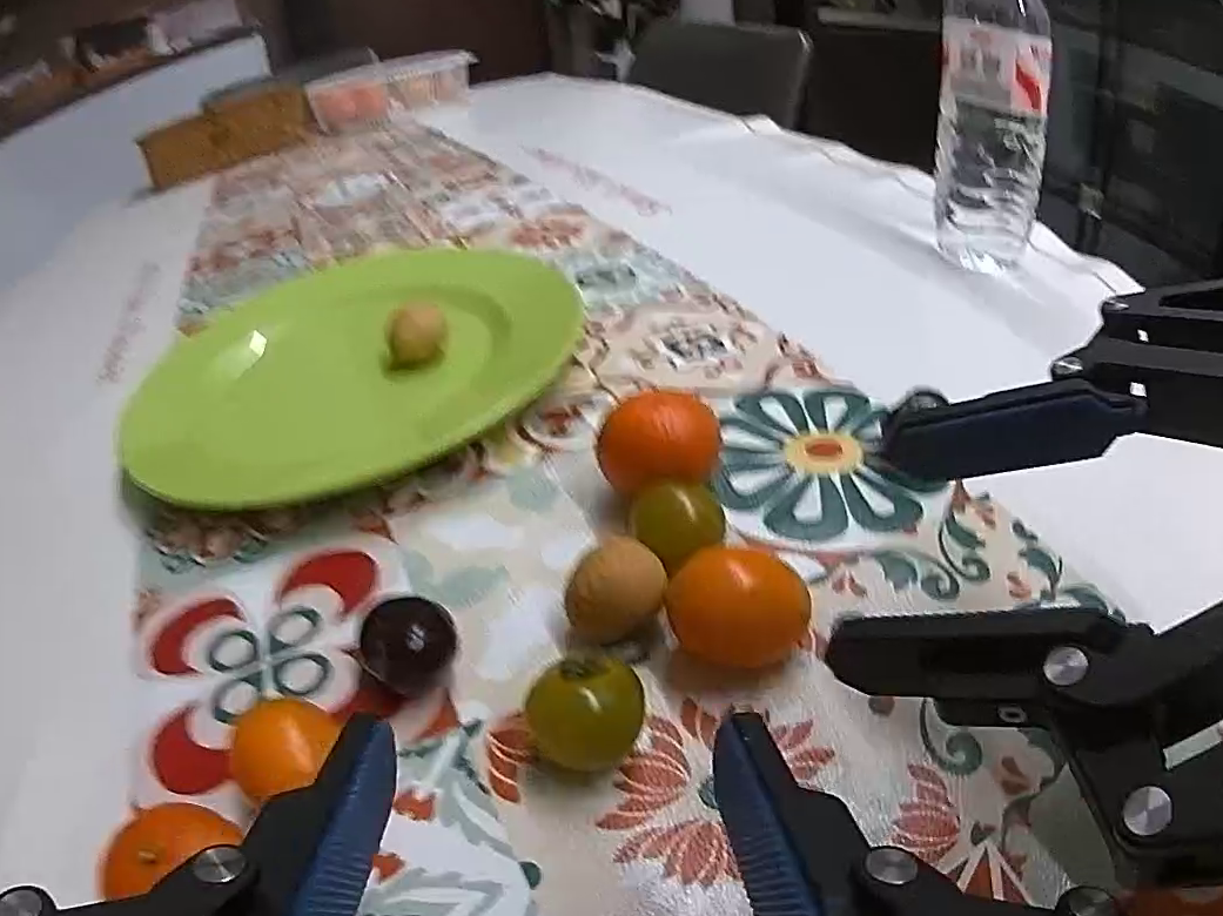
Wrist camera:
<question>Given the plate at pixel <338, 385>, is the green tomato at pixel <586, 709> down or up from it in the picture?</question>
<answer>down</answer>
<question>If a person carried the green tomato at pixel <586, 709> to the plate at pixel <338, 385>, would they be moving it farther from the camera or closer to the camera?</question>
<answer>farther</answer>
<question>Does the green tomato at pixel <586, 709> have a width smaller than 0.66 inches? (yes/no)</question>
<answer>no</answer>
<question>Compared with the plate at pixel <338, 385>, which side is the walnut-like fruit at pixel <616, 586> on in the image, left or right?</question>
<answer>right</answer>
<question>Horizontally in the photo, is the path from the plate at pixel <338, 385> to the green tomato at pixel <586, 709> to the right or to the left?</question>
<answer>right</answer>
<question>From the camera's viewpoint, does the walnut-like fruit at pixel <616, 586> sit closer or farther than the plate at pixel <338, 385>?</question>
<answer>closer</answer>
